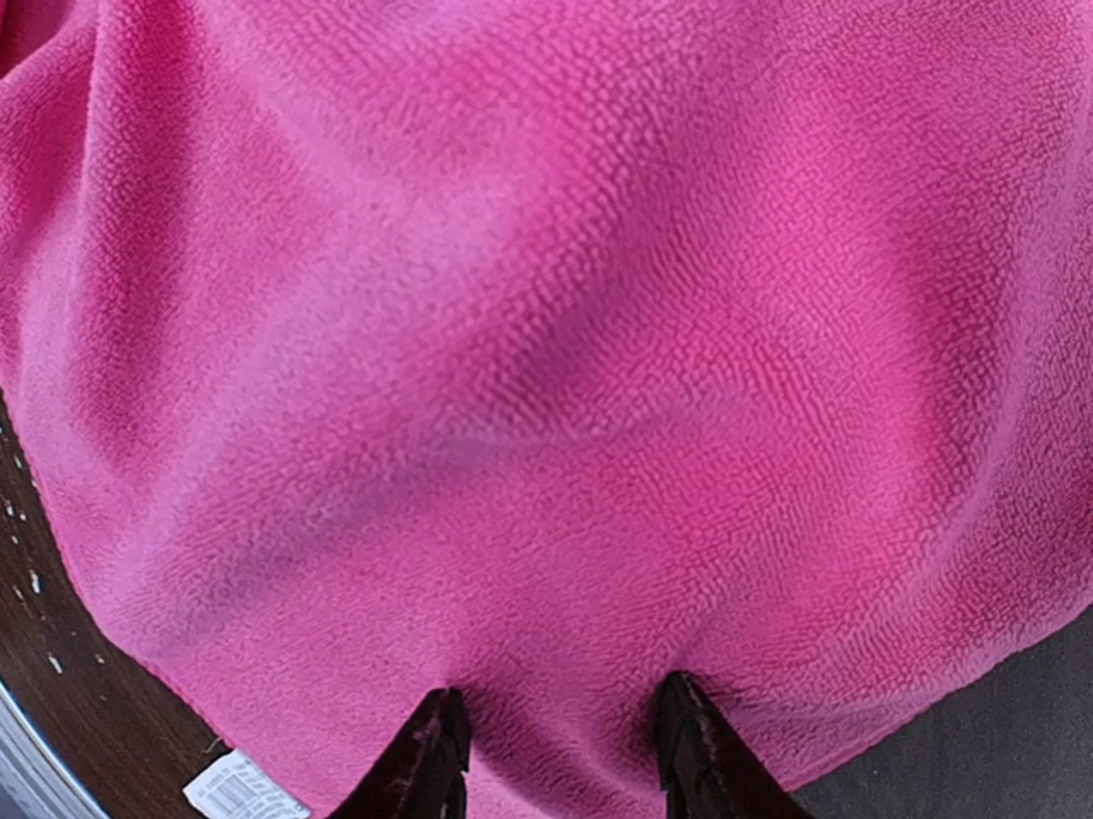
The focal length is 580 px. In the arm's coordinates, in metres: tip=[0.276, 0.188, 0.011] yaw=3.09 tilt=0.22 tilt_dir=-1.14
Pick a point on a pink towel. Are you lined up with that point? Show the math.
Pink towel: at (537, 357)
Spot straight below the gripper: (564, 716)
Gap right in the picture ≈ -0.002 m
Gap up in the picture ≈ 0.063 m
Picture right, in the arm's axes = (cos(yaw), sin(yaw)) = (cos(3.09), sin(3.09)) = (-0.999, 0.052)
Picture up, in the arm's axes = (-sin(yaw), cos(yaw)) = (-0.052, -0.999)
Move = gap right × picture right + gap up × picture up = -0.002 × (-0.999, 0.052) + 0.063 × (-0.052, -0.999) = (-0.001, -0.063) m
New position = tip + move = (0.276, 0.188) + (-0.001, -0.063) = (0.275, 0.125) m
Distance to move = √((-0.001)² + (-0.063)²) = 0.063 m
Lined up (within 0.02 m)? 0.063 ≥ 0.02, so no
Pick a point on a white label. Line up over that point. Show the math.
White label: at (233, 789)
Spot straight below the gripper: (564, 716)
Gap right in the picture ≈ -0.090 m
Gap up in the picture ≈ -0.052 m
Picture right, in the arm's axes = (cos(yaw), sin(yaw)) = (cos(3.09), sin(3.09)) = (-0.999, 0.052)
Picture up, in the arm's axes = (-sin(yaw), cos(yaw)) = (-0.052, -0.999)
Move = gap right × picture right + gap up × picture up = -0.090 × (-0.999, 0.052) + (-0.052) × (-0.052, -0.999) = (0.093, 0.047) m
New position = tip + move = (0.276, 0.188) + (0.093, 0.047) = (0.369, 0.235) m
Distance to move = √(0.093² + 0.047²) = 0.104 m
Lined up before moving (within 0.02 m)? 0.104 ≥ 0.02, so no
